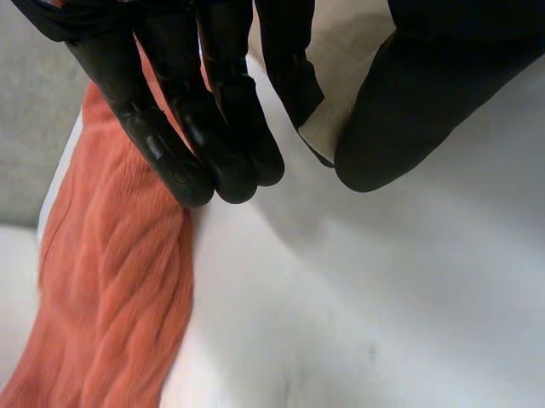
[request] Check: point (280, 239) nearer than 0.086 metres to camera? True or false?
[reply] False
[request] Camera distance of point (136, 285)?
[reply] Maybe 0.212 metres.
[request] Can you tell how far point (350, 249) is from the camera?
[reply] 0.155 metres from the camera.
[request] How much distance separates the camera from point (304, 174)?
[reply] Around 0.185 metres.
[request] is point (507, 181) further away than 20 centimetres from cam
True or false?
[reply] False
